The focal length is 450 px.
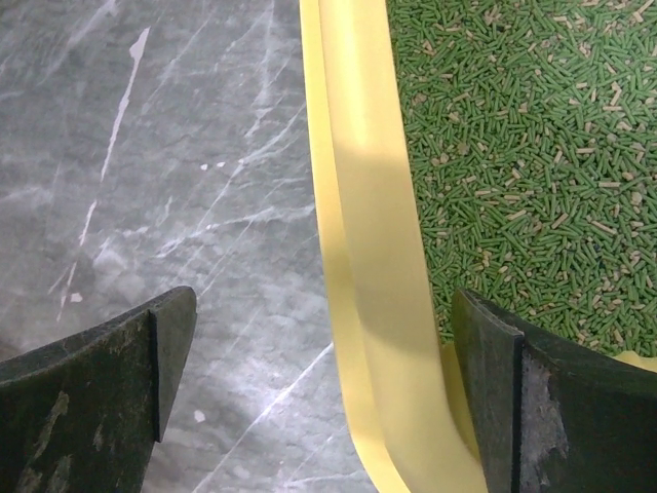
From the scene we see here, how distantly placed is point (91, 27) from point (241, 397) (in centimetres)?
25.4

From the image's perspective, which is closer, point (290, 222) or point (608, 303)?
point (608, 303)

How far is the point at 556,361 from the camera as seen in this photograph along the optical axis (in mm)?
82

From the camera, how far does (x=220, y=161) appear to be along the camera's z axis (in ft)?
0.86

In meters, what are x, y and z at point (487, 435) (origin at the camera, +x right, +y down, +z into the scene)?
(0.041, 0.049, 0.113)

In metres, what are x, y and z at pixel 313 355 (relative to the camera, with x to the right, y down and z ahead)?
(-0.008, 0.059, 0.242)

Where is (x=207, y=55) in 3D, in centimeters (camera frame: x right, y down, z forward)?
(-7.2, -11.3, 26.5)

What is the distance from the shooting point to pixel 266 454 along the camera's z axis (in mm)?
248

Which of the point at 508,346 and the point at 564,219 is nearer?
the point at 508,346

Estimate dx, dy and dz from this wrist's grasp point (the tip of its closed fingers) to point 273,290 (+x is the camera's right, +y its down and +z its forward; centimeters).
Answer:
(-2.8, 0.6, 10.0)

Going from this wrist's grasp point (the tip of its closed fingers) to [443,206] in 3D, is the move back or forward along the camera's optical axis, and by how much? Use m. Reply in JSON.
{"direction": "forward", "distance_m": 0.053}

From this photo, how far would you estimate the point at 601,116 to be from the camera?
0.603 ft

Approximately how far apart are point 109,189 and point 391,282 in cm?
21.9

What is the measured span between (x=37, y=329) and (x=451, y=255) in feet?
0.89

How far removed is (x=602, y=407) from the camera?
0.207ft

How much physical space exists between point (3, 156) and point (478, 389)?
13.44 inches

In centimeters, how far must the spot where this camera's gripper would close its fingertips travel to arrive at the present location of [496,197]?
9.9

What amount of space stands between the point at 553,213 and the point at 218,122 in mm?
187

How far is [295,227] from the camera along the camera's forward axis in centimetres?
24.7

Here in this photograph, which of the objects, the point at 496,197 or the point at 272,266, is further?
the point at 272,266

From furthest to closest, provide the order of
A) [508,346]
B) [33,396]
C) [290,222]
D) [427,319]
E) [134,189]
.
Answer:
[134,189] → [290,222] → [427,319] → [508,346] → [33,396]

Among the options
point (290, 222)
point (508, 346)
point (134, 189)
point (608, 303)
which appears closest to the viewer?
point (508, 346)

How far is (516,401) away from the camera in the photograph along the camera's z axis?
9.3 cm

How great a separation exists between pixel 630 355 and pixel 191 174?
24.1 cm

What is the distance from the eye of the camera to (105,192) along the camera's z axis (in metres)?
0.28

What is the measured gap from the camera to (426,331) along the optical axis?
0.14 meters

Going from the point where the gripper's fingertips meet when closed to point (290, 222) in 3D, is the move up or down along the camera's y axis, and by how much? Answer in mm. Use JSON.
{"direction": "up", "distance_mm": 31}
